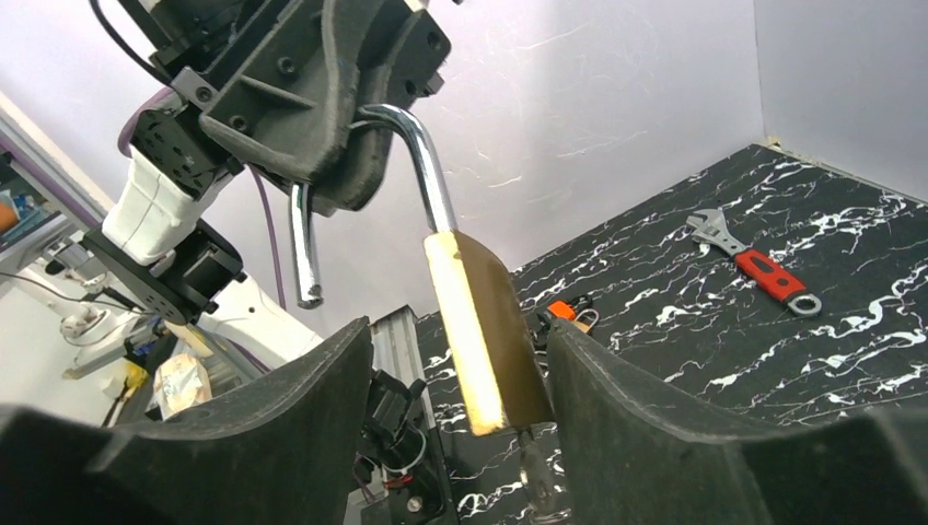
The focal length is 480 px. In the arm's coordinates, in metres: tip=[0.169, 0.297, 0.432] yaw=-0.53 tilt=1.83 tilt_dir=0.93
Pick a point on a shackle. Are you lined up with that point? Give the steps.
Shackle: at (421, 164)
Spot straight below the gripper: below the image
Gap right in the image ≈ 0.015 m
Gap up in the image ≈ 0.016 m
Image right, in the arm's axes = (cos(yaw), sin(yaw)) = (cos(-0.53), sin(-0.53)) = (0.863, -0.506)
Image up, in the arm's axes = (-sin(yaw), cos(yaw)) = (0.506, 0.863)
Move = gap right × image right + gap up × image up = 0.015 × (0.863, -0.506) + 0.016 × (0.506, 0.863) = (0.021, 0.006) m
Target = tip + move = (0.169, 0.297) + (0.021, 0.006) = (0.190, 0.303) m
Length of the move = √(0.021² + 0.006²) = 0.022 m
Lined up (within 0.02 m)? 0.022 ≥ 0.02, so no
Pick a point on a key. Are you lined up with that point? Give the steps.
Key: at (491, 328)
Spot straight below the gripper: below the image
Gap right in the image ≈ 0.022 m
Gap up in the image ≈ -0.028 m (as if seen from straight overhead; perspective puts the point's pixel above the landing spot)
Image right, in the arm's axes = (cos(yaw), sin(yaw)) = (cos(-0.53), sin(-0.53)) = (0.863, -0.506)
Image up, in the arm's axes = (-sin(yaw), cos(yaw)) = (0.506, 0.863)
Move = gap right × image right + gap up × image up = 0.022 × (0.863, -0.506) + (-0.028) × (0.506, 0.863) = (0.005, -0.035) m
Target = tip + move = (0.169, 0.297) + (0.005, -0.035) = (0.174, 0.262) m
Length of the move = √(0.005² + (-0.035)²) = 0.035 m
Lined up (within 0.02 m)? 0.035 ≥ 0.02, so no
